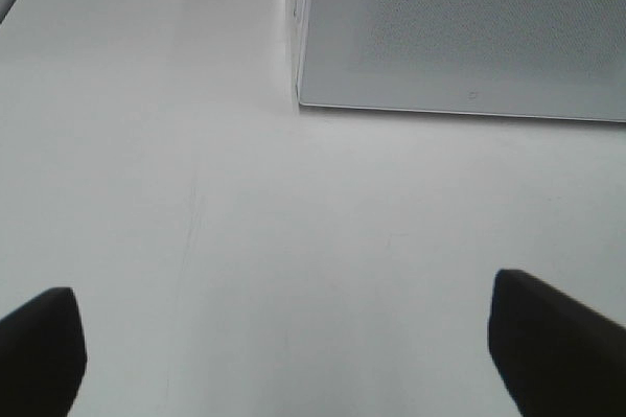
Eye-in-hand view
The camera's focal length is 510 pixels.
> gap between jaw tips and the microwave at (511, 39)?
45 cm.
